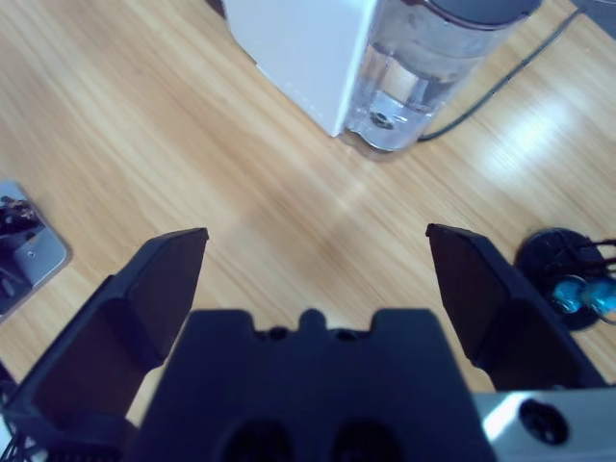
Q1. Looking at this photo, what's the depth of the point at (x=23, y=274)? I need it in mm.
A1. 254 millimetres.

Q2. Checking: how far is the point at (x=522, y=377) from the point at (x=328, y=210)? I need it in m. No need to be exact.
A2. 0.24 metres.

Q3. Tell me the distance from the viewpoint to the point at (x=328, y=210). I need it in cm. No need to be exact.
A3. 30 centimetres.

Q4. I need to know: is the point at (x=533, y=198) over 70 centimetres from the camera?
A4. No.

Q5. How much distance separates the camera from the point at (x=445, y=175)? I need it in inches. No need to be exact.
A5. 12 inches.

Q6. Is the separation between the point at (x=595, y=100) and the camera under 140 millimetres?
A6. No.

